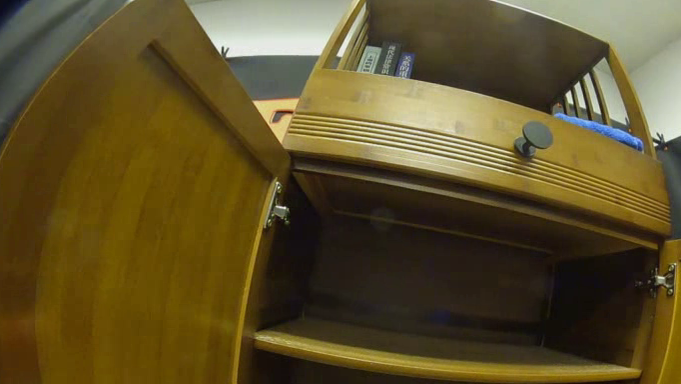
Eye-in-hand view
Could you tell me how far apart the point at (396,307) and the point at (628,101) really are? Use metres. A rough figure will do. 0.69 metres
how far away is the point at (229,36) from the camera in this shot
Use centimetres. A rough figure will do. 154 centimetres
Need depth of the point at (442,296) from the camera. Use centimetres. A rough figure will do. 58 centimetres
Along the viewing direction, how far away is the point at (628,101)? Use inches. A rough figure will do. 17 inches
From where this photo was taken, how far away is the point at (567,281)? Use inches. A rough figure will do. 21 inches
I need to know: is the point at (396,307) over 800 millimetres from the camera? no
